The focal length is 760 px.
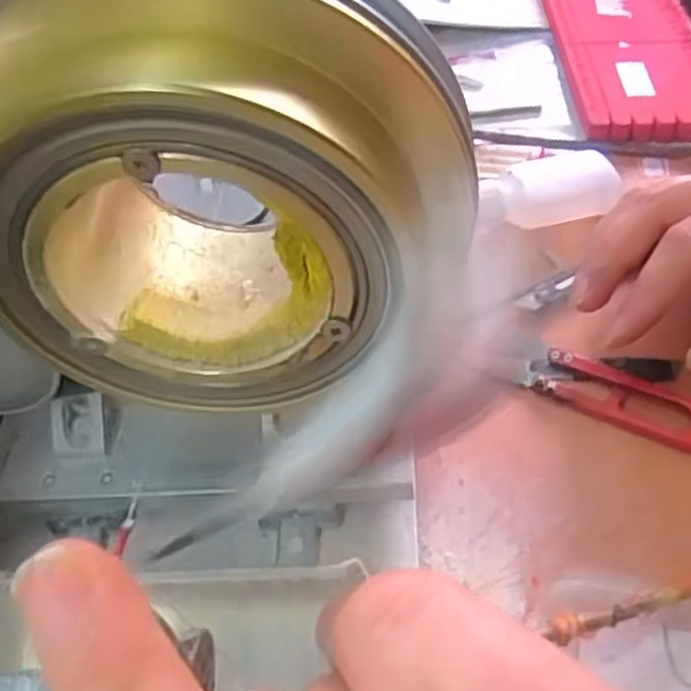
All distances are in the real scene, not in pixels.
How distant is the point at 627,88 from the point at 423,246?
303 mm

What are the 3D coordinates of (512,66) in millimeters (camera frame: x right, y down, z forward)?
(106, -177, 460)

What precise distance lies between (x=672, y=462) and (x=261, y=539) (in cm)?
14.8

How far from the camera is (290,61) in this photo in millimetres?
140

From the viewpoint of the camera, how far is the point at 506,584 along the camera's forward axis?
0.868 feet

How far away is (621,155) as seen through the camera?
1.273ft

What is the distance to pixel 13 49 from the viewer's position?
0.456 ft

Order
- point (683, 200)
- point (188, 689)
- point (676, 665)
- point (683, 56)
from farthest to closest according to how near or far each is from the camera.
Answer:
point (683, 56)
point (683, 200)
point (676, 665)
point (188, 689)

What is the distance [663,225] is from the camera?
10.86 inches

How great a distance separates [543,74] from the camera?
45.0 cm

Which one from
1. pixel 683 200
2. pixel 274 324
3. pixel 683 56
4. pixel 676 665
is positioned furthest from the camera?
pixel 683 56

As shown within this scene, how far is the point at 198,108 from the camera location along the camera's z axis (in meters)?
0.127

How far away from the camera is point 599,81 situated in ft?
1.342

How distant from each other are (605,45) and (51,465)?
375mm

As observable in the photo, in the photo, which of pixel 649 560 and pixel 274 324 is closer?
pixel 274 324

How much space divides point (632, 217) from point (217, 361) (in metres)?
0.175

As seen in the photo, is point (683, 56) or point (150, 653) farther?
point (683, 56)

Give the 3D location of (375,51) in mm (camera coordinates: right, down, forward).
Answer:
(6, -56, 139)

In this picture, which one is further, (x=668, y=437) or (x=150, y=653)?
(x=668, y=437)

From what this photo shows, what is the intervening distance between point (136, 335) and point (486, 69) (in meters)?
0.353

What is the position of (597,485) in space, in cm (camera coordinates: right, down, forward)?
(9.1, 4.9, 28.1)

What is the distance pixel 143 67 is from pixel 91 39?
0.034 feet

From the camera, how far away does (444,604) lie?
0.372ft
